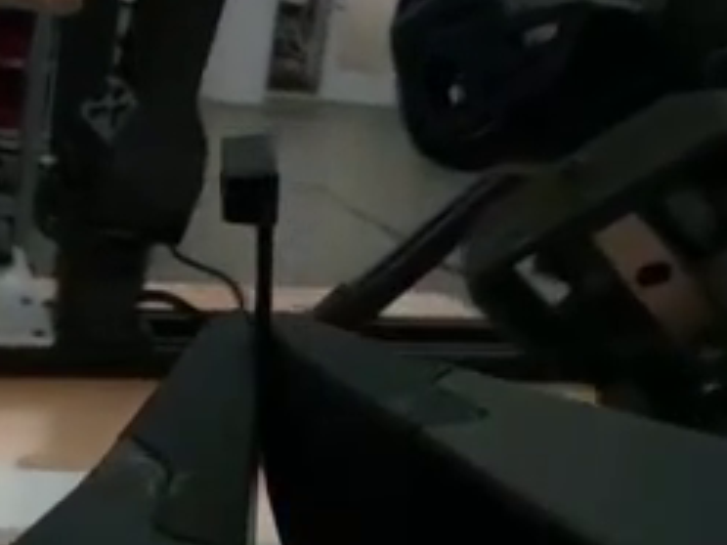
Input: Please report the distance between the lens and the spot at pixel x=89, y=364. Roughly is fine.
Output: 22 in
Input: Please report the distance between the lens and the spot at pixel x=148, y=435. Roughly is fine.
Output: 3 in
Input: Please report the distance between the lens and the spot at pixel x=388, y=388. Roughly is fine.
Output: 3 in
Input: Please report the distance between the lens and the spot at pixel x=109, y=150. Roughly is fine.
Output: 20 in
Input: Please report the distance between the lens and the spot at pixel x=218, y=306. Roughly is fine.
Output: 26 in
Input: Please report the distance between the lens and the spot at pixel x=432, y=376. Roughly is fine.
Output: 3 in
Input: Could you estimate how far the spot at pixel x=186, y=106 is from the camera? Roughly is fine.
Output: 21 in
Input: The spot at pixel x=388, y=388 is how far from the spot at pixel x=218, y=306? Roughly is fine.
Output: 23 in
